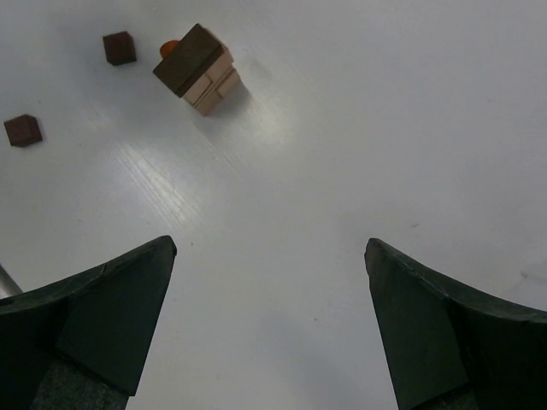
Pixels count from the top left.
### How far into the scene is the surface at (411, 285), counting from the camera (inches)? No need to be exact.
4

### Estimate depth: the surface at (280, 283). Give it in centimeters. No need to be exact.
38

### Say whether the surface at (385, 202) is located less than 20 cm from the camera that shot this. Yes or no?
no

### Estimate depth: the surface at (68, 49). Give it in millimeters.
392

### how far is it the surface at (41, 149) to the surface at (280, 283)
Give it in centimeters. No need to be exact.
32

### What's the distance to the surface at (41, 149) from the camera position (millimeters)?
394

